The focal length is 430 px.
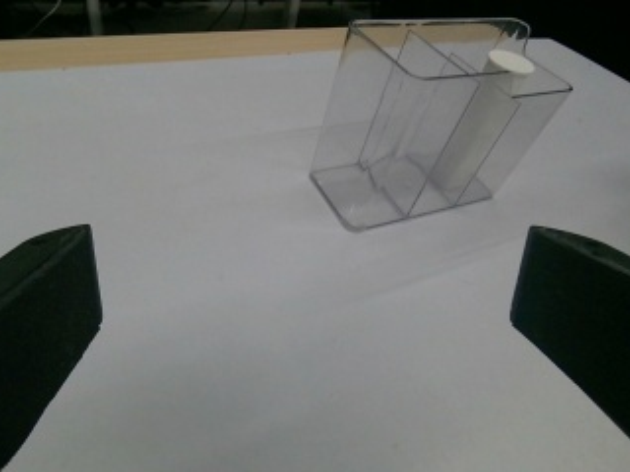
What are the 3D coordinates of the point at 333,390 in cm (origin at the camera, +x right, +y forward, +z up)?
(0.8, 19.3, -6.9)

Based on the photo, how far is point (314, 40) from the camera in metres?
0.488

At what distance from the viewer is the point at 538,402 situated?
0.703 feet

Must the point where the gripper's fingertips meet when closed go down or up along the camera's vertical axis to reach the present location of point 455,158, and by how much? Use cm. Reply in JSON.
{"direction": "up", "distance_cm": 4.7}

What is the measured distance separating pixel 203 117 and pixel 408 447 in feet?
0.828

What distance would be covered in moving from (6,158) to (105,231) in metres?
0.088

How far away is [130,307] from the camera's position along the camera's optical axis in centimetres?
19.7

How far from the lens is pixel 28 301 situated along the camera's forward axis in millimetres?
62

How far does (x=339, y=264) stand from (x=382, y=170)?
0.058 m

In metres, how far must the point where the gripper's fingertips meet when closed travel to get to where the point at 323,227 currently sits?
0.151

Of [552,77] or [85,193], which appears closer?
[85,193]

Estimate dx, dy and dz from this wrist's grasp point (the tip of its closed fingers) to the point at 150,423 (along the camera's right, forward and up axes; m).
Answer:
(-0.066, 0.053, -0.073)

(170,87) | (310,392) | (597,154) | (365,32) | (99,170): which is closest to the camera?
(310,392)

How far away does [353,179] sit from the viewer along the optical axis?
249 millimetres

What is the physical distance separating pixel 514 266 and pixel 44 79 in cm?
35.5

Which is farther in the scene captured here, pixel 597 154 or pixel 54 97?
pixel 597 154

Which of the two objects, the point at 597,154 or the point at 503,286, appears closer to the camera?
the point at 503,286

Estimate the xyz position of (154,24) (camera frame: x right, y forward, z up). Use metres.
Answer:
(-0.670, 1.723, 0.884)

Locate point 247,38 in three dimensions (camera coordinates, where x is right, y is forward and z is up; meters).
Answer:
(-0.074, 0.458, 0.215)

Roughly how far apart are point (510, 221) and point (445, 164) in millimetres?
86

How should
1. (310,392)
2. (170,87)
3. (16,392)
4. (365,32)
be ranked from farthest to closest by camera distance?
(170,87) → (365,32) → (310,392) → (16,392)

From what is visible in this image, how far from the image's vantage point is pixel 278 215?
0.857ft

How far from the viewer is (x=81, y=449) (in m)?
0.153

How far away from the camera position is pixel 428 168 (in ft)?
0.813

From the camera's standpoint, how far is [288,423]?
17.9 centimetres

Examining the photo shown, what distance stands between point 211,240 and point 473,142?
15.8cm

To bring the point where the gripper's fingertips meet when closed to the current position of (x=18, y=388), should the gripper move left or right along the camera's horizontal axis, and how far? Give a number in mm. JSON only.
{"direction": "left", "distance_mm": 45}
